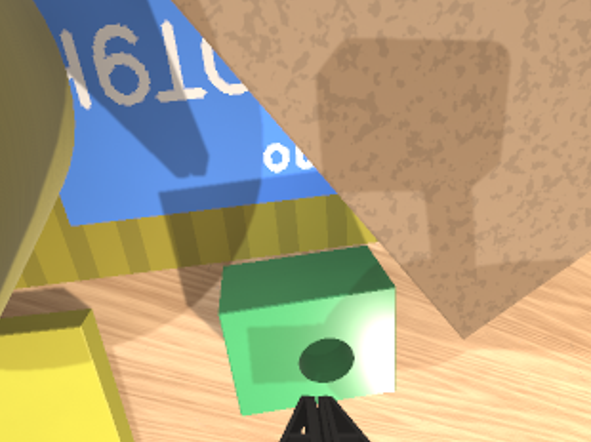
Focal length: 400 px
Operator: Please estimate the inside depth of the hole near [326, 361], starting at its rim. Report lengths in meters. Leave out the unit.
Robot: 0.016
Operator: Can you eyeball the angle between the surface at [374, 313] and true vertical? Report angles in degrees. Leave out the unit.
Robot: 90
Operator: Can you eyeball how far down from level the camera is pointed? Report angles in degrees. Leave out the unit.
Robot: 68
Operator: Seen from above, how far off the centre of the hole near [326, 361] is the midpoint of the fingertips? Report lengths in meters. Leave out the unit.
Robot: 0.010
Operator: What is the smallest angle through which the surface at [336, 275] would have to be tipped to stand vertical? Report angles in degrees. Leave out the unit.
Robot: 0
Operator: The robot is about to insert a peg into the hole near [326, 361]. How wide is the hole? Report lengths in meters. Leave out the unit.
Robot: 0.021
